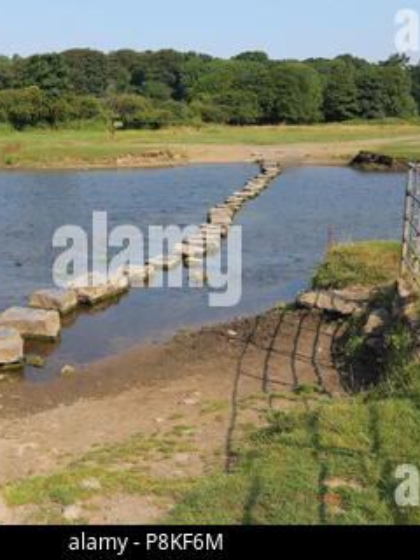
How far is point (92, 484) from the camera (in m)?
7.051
